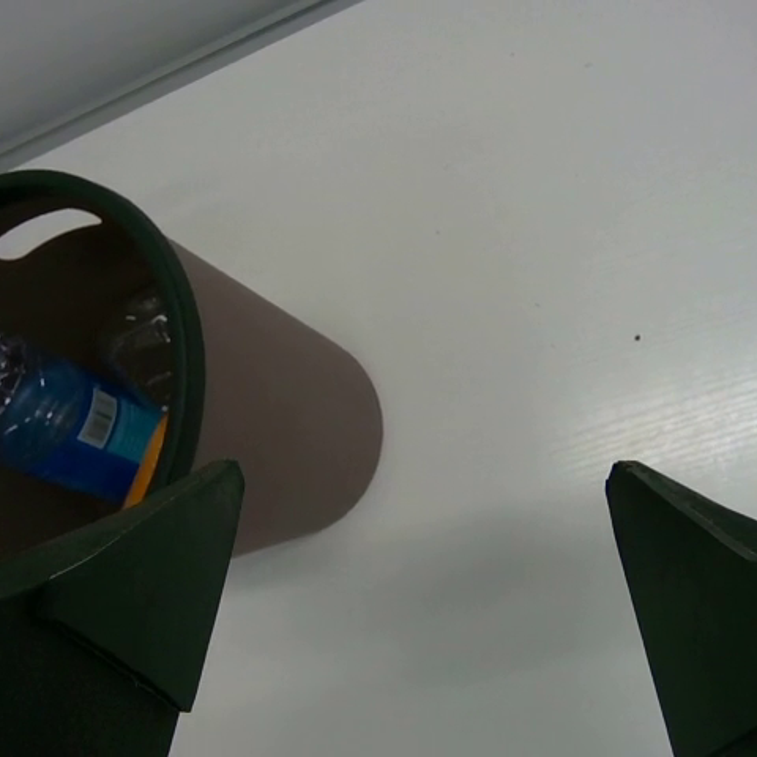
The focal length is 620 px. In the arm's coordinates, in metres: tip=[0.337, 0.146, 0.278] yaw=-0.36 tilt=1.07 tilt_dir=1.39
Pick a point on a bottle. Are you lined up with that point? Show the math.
Bottle: at (7, 401)
Spot straight below the gripper: (564, 491)
Error right in the image ~ -0.246 m
Error up in the image ~ 0.045 m
Image right, in the arm's axes = (cos(yaw), sin(yaw)) = (cos(-0.36), sin(-0.36)) = (0.936, -0.352)
Image up, in the arm's axes = (-sin(yaw), cos(yaw)) = (0.352, 0.936)
Move = error right * image right + error up * image up = -0.246 * (0.936, -0.352) + 0.045 * (0.352, 0.936) = (-0.214, 0.129) m
Target = tip + move = (0.337, 0.146) + (-0.214, 0.129) = (0.123, 0.275) m
Length of the move = sqrt((-0.214)**2 + 0.129**2) = 0.250 m
Lined up (within 0.02 m)? 0.250 >= 0.02, so no
